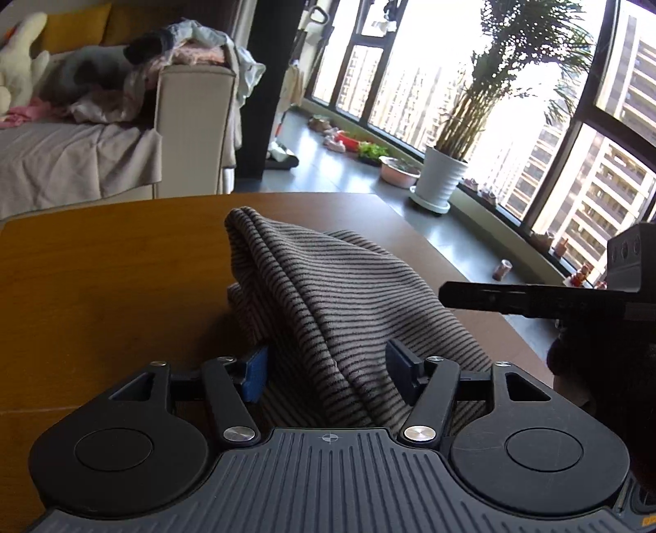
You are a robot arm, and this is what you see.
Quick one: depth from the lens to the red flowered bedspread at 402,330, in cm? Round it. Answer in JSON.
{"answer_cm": null}
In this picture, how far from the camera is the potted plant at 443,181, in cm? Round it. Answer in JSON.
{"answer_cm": 182}
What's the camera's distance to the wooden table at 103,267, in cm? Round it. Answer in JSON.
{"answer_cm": 23}
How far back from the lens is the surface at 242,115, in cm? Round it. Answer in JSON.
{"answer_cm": 128}
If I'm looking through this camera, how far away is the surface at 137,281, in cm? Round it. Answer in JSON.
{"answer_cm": 23}
